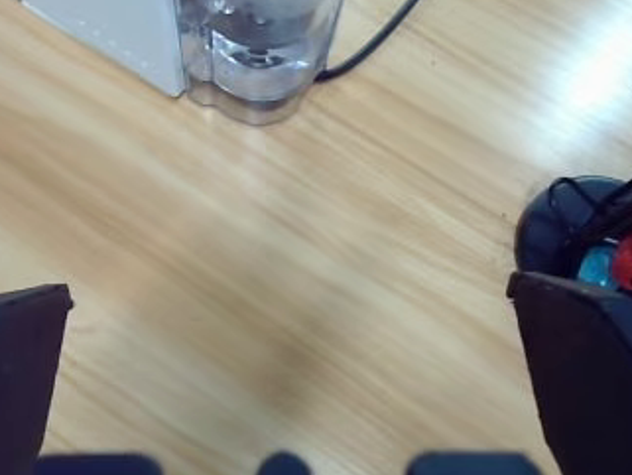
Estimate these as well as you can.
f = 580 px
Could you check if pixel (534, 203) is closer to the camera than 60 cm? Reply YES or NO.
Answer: YES.
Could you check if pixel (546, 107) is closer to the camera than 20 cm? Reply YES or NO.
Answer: NO.
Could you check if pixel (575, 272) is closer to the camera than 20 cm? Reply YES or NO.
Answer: NO.
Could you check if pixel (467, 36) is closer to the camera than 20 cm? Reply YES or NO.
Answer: NO.
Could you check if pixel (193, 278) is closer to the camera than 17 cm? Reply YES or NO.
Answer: NO.
